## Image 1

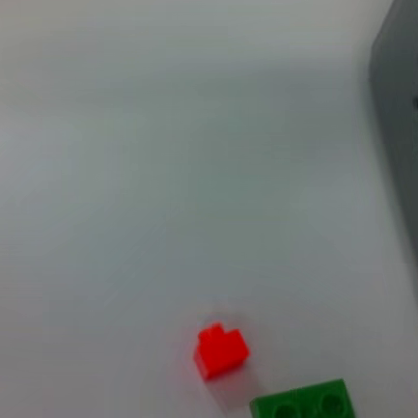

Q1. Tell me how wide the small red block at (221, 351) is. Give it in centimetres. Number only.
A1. 1.8

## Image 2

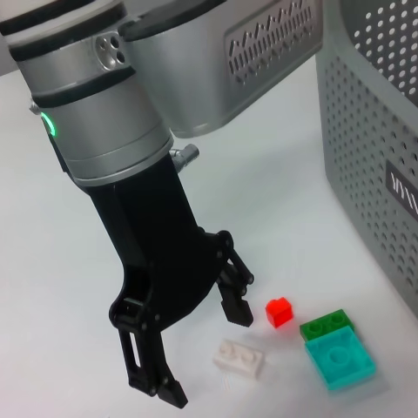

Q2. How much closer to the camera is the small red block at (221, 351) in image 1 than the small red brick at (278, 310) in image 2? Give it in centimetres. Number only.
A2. 16.9

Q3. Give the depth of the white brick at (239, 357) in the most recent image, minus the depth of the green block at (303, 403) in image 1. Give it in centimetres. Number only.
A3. 17.0

